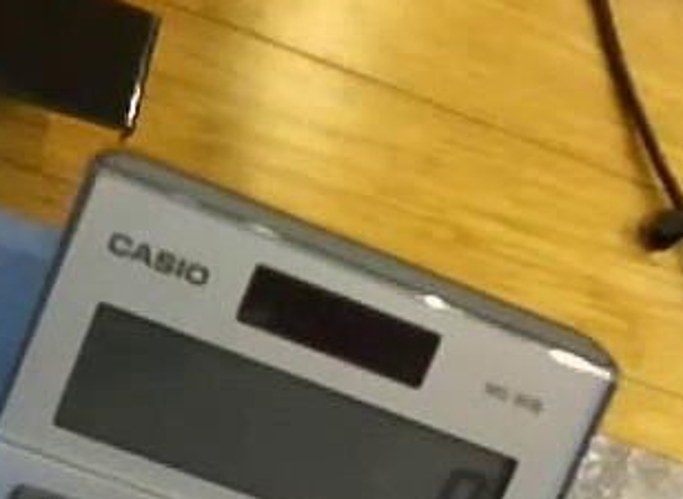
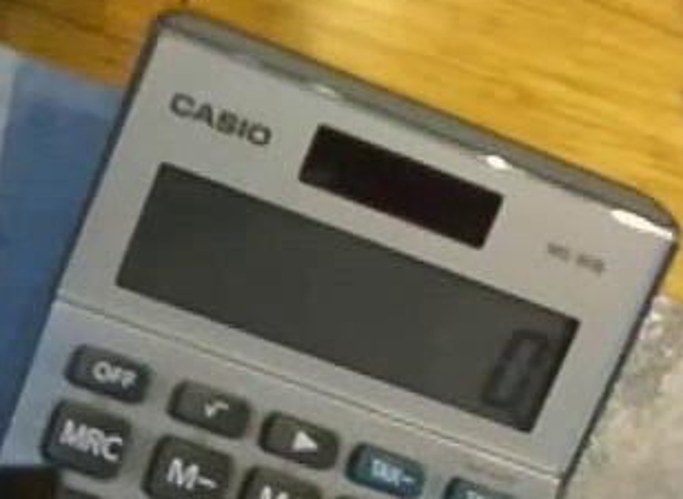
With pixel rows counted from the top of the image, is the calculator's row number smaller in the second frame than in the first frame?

yes

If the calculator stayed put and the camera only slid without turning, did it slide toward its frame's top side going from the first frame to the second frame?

no

